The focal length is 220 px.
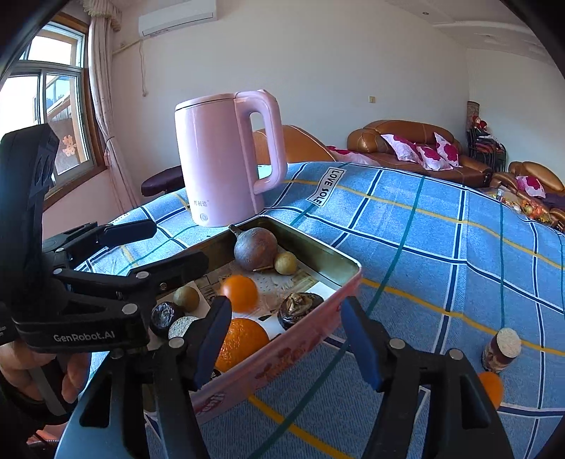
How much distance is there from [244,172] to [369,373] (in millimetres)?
322

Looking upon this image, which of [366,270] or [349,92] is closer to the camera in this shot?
[366,270]

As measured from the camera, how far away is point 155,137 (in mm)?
1682

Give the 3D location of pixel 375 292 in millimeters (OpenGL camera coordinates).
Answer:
(91, -50, -201)

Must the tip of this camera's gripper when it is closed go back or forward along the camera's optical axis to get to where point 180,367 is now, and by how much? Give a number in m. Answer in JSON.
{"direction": "back", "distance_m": 0.067}

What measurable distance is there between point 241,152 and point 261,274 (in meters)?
0.192

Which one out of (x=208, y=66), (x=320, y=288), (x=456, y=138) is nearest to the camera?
(x=320, y=288)

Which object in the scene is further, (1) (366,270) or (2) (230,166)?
(2) (230,166)

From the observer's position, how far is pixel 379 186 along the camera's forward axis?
1.080 ft

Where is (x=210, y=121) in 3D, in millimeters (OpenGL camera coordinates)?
(-108, 177, -268)

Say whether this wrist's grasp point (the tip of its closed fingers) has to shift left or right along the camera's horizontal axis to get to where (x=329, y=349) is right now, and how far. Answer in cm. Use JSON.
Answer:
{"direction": "right", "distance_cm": 3.5}

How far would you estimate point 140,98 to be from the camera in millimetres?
1411

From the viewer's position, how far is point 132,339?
0.068m

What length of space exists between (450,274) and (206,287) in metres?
0.281

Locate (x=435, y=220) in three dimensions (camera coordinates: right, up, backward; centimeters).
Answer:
(21.7, 3.2, -25.8)

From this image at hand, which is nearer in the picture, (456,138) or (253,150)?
(253,150)

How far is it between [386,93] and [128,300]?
10.020 feet

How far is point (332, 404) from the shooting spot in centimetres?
11.8

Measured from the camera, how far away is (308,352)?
0.518 feet

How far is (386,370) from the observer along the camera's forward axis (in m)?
0.062

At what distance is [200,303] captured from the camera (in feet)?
0.679

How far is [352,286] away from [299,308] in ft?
0.149

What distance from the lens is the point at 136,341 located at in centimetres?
6.8

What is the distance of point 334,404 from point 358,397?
1.8 centimetres

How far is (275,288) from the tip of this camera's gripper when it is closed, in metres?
0.094

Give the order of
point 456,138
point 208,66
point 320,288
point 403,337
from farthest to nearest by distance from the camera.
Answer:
point 456,138, point 208,66, point 320,288, point 403,337

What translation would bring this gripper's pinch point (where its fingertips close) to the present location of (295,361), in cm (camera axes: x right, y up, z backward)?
(0.7, -5.3, -1.9)
